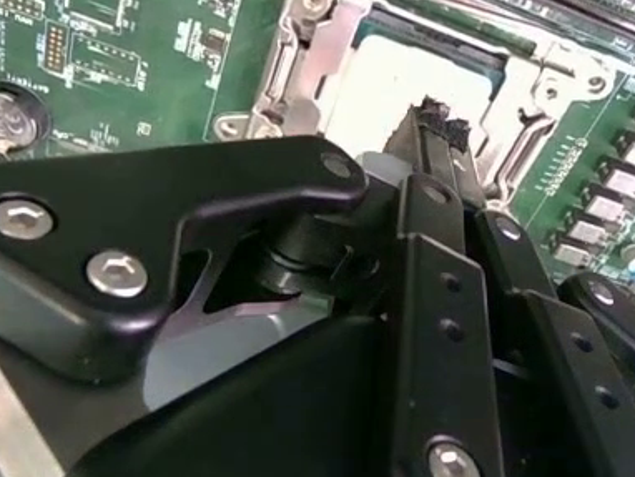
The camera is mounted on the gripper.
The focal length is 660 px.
Which is closest to the camera between the spot at pixel (185, 261) and the spot at pixel (205, 102)?
the spot at pixel (185, 261)
Which is closest to the camera between the spot at pixel (476, 278) and the spot at pixel (226, 389)?
the spot at pixel (226, 389)
Which is closest to the camera between the spot at pixel (381, 283) and the spot at pixel (268, 366)?
the spot at pixel (268, 366)
Has the spot at pixel (612, 432) got more than 50 mm of space between it and the camera? Reply YES or NO.
YES
How far is it from the spot at pixel (205, 102) over to the spot at pixel (185, 261)?
113 mm
